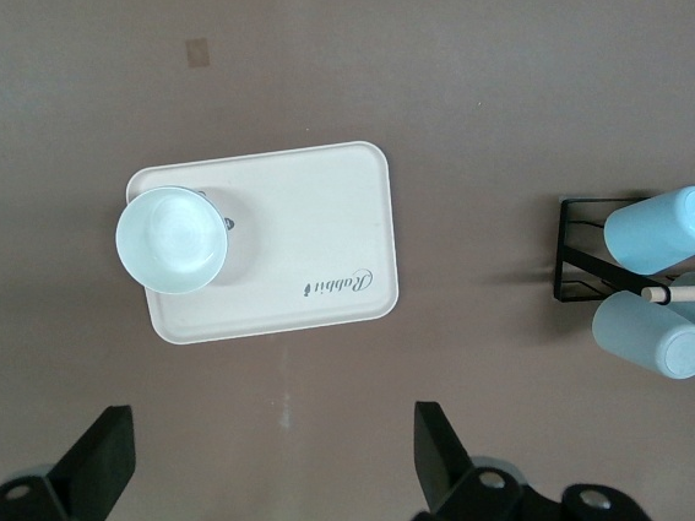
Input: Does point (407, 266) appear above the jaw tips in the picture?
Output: yes
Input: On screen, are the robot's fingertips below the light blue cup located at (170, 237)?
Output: yes
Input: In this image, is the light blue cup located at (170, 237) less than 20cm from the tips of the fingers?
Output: no
